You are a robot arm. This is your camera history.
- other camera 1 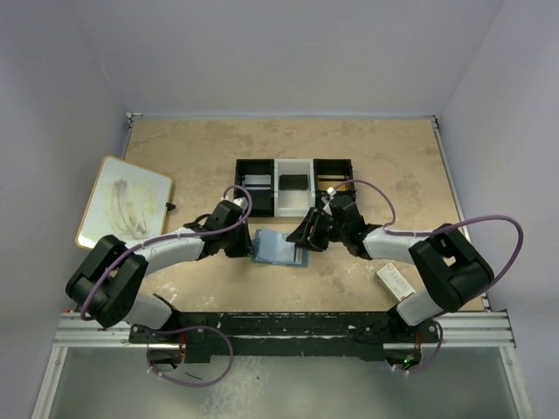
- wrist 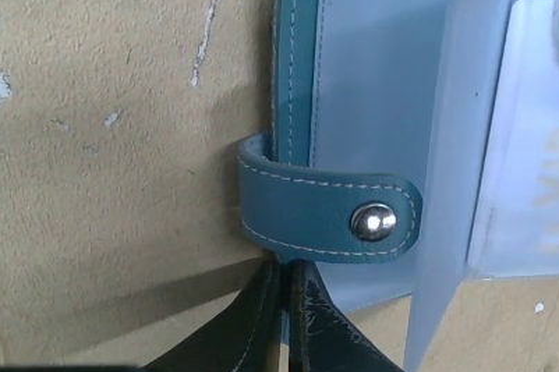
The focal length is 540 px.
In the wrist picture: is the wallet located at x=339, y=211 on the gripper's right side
yes
